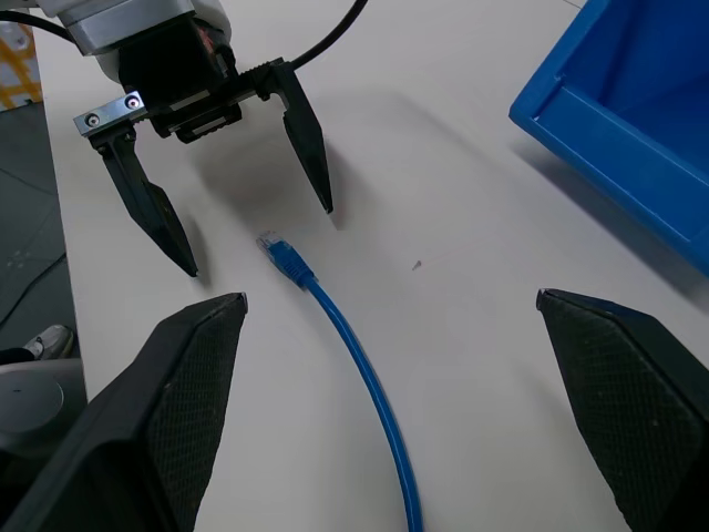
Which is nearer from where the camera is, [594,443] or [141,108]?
[594,443]

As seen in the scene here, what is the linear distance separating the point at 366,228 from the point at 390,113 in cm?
9.3

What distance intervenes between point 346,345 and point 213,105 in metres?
0.136

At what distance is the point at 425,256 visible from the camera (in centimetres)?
21.8

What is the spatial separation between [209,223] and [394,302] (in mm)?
113

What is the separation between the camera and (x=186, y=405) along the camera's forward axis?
0.224 ft

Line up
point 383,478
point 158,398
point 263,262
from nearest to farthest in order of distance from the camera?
1. point 158,398
2. point 383,478
3. point 263,262

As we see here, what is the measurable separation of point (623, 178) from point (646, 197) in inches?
0.48

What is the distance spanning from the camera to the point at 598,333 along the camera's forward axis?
7.8 cm

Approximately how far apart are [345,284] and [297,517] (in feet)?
0.331

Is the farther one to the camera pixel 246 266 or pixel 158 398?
pixel 246 266

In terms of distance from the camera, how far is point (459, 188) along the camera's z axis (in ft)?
0.788

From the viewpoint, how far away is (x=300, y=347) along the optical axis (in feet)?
0.654

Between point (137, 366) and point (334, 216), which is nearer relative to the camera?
point (137, 366)

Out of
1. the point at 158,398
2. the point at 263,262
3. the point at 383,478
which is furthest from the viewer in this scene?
the point at 263,262

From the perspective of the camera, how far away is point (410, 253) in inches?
8.65

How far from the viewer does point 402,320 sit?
0.658ft

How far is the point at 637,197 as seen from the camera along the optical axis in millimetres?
182

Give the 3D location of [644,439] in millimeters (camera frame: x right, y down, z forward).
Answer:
(45, 26, 66)

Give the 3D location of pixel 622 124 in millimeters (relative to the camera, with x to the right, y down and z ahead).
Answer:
(116, -60, 184)

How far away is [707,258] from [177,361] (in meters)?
0.191

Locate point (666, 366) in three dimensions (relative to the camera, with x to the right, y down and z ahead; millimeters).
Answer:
(47, 15, 64)

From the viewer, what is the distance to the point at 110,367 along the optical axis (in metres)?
0.202
